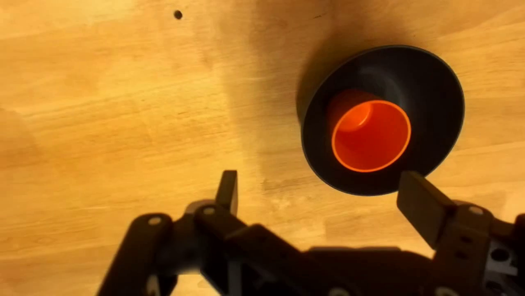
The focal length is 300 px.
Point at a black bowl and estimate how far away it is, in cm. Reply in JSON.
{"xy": [400, 72], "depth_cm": 33.8}
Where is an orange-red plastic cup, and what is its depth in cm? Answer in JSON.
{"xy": [369, 122], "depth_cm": 35.6}
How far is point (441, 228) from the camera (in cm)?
12.5
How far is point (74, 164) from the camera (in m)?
0.407
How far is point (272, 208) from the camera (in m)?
0.445
